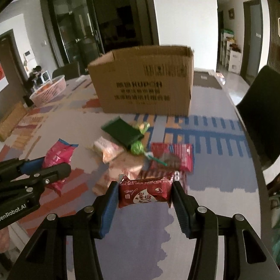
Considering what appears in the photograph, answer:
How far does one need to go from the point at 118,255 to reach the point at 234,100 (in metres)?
2.23

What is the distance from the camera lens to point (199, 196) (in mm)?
177

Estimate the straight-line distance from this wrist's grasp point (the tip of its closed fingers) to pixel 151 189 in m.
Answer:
0.03

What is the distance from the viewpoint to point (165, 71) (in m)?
0.23

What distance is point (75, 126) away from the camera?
35.5 cm

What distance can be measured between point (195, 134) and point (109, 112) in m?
0.23

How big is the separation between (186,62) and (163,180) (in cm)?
21.0

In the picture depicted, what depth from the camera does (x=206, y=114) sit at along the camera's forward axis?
0.31 metres

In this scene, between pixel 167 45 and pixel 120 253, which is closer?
pixel 120 253

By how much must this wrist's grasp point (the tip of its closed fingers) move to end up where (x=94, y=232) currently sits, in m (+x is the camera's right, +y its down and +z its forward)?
(-0.032, 0.005, -0.069)

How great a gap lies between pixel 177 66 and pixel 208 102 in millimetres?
186

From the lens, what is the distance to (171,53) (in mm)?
309

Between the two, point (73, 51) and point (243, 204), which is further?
point (73, 51)

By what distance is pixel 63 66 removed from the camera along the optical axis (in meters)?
0.83

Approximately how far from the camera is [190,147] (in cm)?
22.8

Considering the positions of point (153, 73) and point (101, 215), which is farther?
point (153, 73)

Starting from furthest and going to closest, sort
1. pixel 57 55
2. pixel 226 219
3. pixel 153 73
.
pixel 57 55, pixel 153 73, pixel 226 219

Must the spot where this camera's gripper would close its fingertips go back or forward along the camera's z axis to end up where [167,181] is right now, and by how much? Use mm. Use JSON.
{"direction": "back", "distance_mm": 22}

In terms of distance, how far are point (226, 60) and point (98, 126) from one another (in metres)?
3.85

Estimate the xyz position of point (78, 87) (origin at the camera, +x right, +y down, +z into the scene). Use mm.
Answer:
(-326, -282, 612)

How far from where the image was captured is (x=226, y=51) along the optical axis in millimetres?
2357

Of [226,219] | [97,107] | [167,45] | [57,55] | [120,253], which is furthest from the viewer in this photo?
[57,55]

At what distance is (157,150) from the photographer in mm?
235

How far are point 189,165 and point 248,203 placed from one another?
0.13m

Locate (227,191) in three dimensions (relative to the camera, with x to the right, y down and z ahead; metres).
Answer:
(0.142, 0.082, 0.171)

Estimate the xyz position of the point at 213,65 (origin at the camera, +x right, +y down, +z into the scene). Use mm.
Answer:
(764, -804, 1086)

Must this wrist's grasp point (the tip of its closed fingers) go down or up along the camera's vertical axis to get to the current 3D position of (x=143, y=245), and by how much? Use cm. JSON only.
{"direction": "down", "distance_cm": 10.1}
